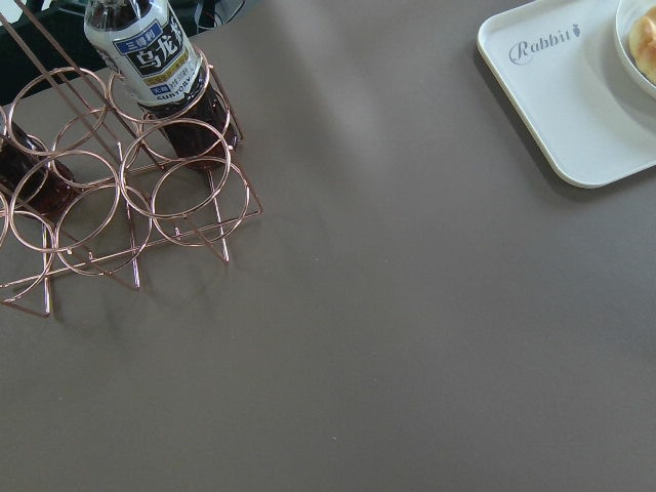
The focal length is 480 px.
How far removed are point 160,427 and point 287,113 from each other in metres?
0.332

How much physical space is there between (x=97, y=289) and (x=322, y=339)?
224 millimetres

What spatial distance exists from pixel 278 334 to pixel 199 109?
21.0 cm

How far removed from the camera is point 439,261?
0.443 metres

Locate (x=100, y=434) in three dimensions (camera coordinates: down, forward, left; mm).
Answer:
(162, 416, 199)

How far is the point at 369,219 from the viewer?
463mm

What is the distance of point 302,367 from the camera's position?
42.1cm

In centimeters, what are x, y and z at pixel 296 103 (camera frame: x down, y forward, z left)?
(-15.7, 51.4, 3.4)

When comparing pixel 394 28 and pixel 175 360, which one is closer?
pixel 175 360

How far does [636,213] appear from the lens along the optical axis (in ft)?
1.453

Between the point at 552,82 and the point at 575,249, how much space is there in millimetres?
183

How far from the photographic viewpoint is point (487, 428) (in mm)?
392

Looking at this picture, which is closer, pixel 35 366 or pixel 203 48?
pixel 35 366

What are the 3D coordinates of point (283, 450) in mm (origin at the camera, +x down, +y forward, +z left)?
(169, 400, 38)

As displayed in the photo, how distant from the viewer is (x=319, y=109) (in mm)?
509

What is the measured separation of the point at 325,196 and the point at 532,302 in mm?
216

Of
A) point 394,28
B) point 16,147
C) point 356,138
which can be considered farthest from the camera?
point 394,28

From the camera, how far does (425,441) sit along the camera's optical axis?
1.291 ft

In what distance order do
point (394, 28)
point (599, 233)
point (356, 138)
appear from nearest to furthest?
point (599, 233) < point (356, 138) < point (394, 28)

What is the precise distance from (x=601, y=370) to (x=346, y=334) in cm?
21.6

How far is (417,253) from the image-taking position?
1.467ft

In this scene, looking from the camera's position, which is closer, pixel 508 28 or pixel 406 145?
pixel 406 145

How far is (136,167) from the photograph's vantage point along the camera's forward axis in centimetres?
50.4
